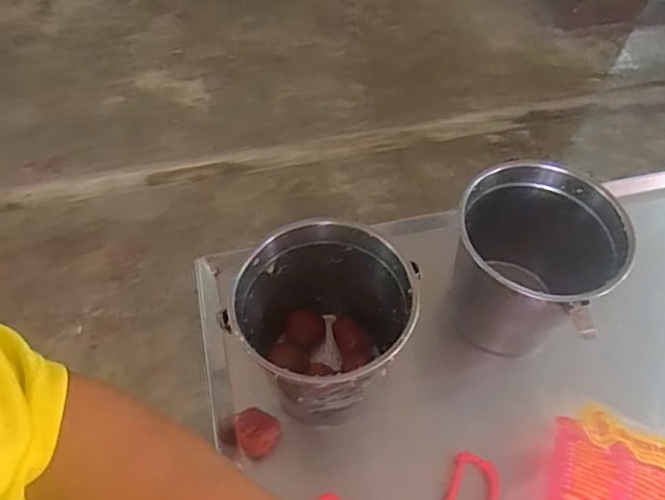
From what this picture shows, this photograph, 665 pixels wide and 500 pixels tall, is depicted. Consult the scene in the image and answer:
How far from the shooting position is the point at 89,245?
1.517m

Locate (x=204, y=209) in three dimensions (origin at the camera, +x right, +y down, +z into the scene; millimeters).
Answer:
(-377, -118, 1590)

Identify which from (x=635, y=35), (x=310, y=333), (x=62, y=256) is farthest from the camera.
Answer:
(x=635, y=35)

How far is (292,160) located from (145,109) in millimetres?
521

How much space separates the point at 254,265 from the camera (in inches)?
16.39

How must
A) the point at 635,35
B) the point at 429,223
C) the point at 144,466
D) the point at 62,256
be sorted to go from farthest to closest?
the point at 635,35 > the point at 62,256 > the point at 429,223 > the point at 144,466

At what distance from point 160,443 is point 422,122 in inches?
64.43

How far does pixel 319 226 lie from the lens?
43.1 cm

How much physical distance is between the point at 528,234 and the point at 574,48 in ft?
5.956

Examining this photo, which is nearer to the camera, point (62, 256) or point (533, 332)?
point (533, 332)

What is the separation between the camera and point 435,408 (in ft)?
1.597

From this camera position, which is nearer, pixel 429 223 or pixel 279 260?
pixel 279 260

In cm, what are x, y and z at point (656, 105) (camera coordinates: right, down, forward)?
(108.8, -48.4, 182.3)

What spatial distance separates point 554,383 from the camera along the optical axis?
1.584 ft

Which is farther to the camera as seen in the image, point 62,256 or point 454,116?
point 454,116

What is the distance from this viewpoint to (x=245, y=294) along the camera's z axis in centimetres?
41.2

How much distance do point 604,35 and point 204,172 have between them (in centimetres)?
156.4

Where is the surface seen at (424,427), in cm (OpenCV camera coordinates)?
(8.1, 15.6, 47.6)

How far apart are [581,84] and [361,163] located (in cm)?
86.8

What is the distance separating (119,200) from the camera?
160.8cm

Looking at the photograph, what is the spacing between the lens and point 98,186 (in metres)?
1.626

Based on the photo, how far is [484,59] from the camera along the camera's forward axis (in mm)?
2009

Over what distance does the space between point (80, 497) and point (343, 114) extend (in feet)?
5.414
